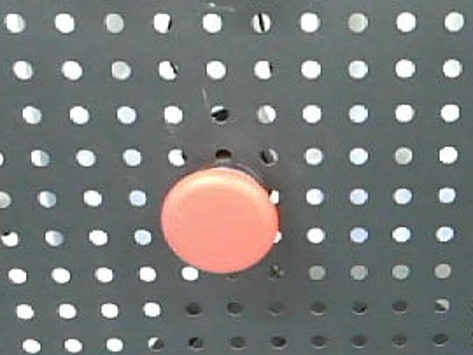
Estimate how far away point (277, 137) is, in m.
0.299
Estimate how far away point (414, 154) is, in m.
0.302
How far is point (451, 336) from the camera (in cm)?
33.6
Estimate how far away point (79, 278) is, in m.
0.322
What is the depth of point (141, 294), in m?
0.325
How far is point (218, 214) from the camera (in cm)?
28.5
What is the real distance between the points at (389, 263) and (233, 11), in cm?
10.7
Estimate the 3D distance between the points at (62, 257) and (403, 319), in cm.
13.0
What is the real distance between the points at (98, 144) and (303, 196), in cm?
7.3
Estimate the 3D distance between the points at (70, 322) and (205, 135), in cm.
9.5
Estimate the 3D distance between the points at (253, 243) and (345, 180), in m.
0.041
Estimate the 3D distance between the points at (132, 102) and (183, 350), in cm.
10.1
